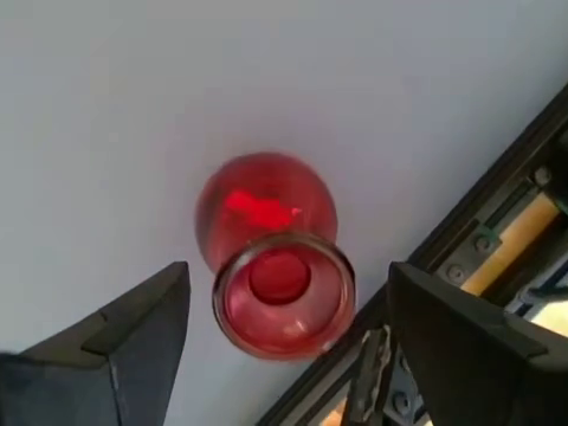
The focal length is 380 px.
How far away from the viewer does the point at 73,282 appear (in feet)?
0.694

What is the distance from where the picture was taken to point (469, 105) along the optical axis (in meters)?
0.205

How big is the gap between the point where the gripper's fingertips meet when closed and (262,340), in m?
0.021

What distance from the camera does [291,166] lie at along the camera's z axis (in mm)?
200

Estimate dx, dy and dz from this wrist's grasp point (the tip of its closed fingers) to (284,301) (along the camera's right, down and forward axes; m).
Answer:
(-0.003, 0.008, 0.008)

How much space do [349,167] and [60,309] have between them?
0.184 meters

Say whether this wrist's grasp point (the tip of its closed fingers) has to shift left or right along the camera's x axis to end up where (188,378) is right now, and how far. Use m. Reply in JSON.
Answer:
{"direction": "left", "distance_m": 0.022}

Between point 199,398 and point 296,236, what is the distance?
6.88 inches

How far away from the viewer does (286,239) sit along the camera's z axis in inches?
4.34

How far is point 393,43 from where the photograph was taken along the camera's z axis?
0.193m

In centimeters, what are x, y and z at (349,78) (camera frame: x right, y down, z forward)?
(3.3, -6.7, 19.6)

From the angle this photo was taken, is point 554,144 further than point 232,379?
No

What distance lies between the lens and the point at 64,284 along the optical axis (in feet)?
0.694

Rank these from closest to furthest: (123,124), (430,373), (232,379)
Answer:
(430,373)
(123,124)
(232,379)

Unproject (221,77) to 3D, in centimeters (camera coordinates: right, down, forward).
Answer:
(-3.1, -6.7, 19.0)

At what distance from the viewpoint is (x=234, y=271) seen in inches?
4.19

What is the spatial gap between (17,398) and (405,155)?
0.659 ft

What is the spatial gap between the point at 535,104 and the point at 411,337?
17.7 cm

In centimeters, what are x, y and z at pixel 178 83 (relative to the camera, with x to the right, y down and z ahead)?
(-5.3, -6.5, 18.9)

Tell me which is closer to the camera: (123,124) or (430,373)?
(430,373)

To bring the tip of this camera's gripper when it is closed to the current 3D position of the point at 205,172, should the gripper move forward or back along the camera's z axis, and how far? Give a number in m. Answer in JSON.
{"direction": "forward", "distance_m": 0.092}

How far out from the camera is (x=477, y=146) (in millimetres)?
210

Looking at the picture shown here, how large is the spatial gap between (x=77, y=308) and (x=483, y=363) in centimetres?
21.7

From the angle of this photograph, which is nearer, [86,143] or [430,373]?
[430,373]

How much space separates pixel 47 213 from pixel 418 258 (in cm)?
20.5

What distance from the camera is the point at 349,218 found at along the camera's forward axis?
215 millimetres

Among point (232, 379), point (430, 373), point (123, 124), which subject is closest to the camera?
point (430, 373)
